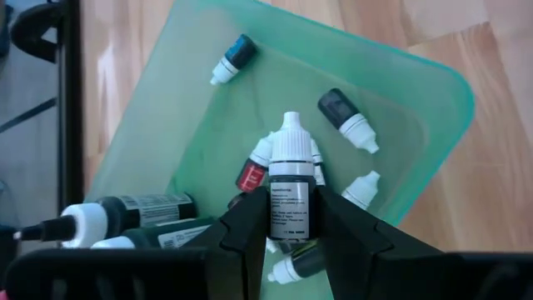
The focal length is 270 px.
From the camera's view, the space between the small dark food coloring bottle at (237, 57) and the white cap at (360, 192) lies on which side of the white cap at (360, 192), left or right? left
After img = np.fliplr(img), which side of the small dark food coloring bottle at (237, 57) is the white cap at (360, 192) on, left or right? left
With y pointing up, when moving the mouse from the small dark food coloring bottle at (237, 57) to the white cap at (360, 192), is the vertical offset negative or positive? negative
